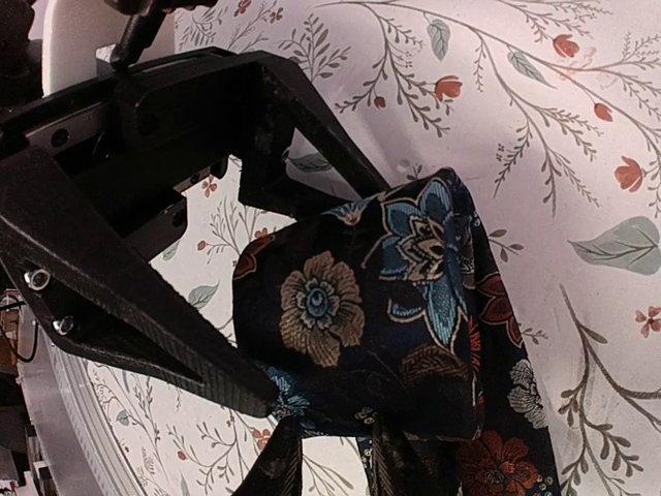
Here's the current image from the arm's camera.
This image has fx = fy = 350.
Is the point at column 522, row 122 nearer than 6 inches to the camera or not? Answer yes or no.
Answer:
yes
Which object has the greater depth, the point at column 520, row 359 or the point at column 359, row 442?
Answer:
point at column 359, row 442
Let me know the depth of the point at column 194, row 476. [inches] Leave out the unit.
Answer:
7.6
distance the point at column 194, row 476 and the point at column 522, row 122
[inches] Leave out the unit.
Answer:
10.8
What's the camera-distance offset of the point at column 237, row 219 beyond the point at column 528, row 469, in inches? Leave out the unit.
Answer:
3.6
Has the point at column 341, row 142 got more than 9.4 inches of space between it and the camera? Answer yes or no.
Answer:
no
